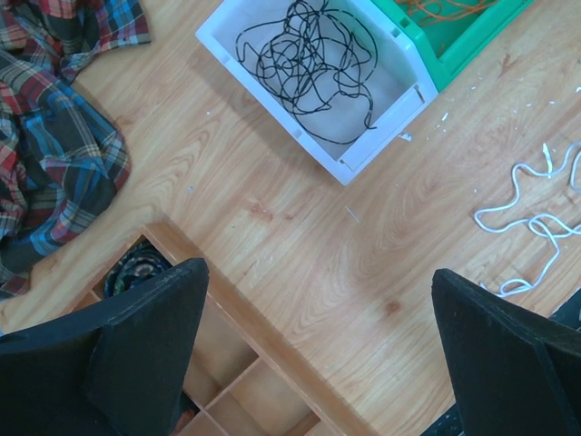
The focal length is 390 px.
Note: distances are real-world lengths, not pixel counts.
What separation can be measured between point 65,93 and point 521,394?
1.560 ft

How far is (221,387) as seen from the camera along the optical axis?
43.0 cm

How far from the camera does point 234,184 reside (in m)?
0.422

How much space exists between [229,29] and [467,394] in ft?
1.113

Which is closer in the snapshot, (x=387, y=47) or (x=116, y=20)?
(x=387, y=47)

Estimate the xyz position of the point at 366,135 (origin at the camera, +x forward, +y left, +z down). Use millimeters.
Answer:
(348, -68, -73)

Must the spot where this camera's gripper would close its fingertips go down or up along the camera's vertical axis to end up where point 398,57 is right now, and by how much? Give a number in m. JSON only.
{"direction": "up", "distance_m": 0.156}

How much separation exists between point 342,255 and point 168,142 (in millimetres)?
223

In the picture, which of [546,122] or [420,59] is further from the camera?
[546,122]

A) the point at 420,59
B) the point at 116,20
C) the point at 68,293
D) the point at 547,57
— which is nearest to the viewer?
the point at 420,59

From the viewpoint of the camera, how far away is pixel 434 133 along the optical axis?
14.92 inches

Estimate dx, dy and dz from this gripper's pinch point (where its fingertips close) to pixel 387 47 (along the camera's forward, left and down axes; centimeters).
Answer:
(18.2, -7.2, -16.6)

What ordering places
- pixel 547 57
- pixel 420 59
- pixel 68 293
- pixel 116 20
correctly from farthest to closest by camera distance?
pixel 68 293
pixel 116 20
pixel 547 57
pixel 420 59

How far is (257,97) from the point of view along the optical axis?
334 mm

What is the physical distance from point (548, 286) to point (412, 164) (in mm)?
180

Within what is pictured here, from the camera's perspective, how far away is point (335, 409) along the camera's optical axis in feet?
1.274

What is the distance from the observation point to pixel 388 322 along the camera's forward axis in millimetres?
398

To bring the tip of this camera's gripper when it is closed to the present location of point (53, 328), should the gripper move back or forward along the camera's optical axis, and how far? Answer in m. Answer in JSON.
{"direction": "back", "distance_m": 0.064}

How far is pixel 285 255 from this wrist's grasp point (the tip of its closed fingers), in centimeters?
26.8

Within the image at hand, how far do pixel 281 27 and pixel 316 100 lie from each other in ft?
0.244

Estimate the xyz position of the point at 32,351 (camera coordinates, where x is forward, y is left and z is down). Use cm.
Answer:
(6.4, 4.0, 2.1)

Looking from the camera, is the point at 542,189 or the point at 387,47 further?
the point at 542,189

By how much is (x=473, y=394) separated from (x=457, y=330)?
0.063 ft

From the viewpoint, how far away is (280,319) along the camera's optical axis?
42.0cm

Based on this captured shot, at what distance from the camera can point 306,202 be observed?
408mm

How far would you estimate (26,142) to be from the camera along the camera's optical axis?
434mm

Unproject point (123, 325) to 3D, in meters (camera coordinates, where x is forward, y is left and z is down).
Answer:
(0.090, 0.037, 0.024)
